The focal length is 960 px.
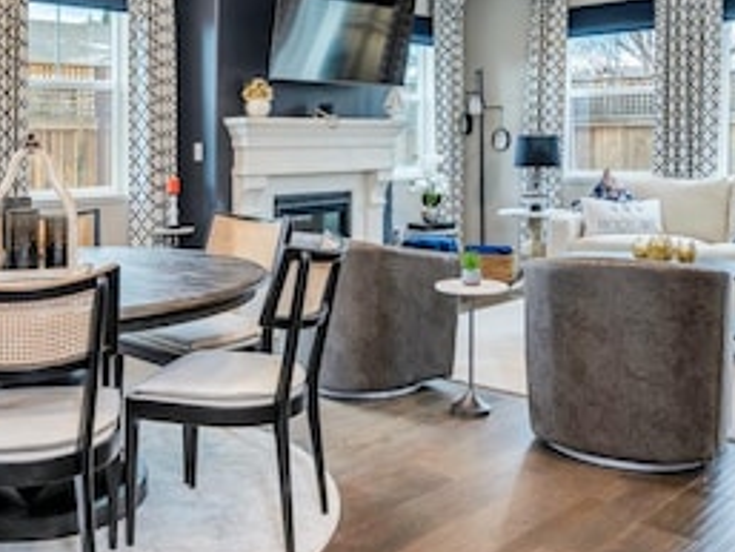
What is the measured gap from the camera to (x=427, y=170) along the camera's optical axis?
890 cm

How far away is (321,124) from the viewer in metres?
6.83

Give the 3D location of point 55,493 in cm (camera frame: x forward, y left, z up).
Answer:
(313, 100, -70)

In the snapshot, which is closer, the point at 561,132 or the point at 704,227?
the point at 704,227

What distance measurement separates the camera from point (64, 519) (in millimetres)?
3031

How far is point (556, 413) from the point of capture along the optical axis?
12.3ft

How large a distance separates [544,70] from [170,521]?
20.7ft

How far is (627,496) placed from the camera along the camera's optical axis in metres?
3.35

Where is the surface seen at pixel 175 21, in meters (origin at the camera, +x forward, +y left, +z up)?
(6.54, 1.30, 1.73)

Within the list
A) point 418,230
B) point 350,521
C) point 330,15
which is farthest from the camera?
point 418,230

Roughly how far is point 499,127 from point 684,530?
20.5 ft

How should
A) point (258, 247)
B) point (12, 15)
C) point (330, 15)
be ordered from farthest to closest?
point (330, 15), point (12, 15), point (258, 247)

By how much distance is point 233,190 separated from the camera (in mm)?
6452

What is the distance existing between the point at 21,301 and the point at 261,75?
4.54 m

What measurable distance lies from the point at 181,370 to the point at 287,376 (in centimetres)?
36

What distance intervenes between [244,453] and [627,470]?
1462 millimetres

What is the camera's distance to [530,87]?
8527mm

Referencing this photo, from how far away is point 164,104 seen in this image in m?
6.40

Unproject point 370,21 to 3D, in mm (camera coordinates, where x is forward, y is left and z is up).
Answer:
(7089, -22, 1883)

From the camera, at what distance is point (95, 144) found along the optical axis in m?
6.46

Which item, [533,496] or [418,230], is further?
[418,230]

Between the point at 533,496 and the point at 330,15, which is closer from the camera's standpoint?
the point at 533,496

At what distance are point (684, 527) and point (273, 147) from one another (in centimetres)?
418
